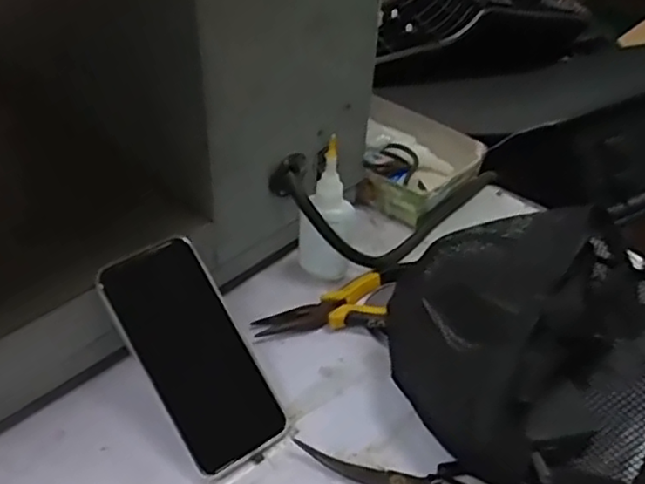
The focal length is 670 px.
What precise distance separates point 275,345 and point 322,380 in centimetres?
4.8

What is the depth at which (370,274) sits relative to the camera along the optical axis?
0.590m

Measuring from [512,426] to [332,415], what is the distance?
13.5cm

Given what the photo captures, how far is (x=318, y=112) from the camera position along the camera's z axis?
55.2 centimetres

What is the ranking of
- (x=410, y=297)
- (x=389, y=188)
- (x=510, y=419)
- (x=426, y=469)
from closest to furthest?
(x=510, y=419) < (x=426, y=469) < (x=410, y=297) < (x=389, y=188)

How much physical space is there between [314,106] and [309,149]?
0.040 m

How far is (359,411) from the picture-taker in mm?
495

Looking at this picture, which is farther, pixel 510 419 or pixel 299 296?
pixel 299 296

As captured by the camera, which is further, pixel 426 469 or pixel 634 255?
pixel 634 255

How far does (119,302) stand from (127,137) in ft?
0.635

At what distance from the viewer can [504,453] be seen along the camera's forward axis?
41.7 centimetres

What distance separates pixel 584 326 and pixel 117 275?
12.69 inches

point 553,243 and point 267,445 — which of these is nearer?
point 267,445

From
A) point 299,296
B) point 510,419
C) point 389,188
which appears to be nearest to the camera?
point 510,419

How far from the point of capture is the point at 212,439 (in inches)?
17.67

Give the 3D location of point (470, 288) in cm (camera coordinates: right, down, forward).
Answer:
(11.2, 3.6, 52.2)

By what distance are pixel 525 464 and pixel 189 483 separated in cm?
21.7

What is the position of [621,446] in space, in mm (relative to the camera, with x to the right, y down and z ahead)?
(193, 132, 441)

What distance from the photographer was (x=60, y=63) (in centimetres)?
65.5

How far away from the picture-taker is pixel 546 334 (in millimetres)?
477

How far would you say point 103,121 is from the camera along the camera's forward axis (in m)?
0.613

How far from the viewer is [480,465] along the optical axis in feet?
1.397

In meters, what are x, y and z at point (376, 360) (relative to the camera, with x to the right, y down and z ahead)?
(0.043, 0.094, 0.531)
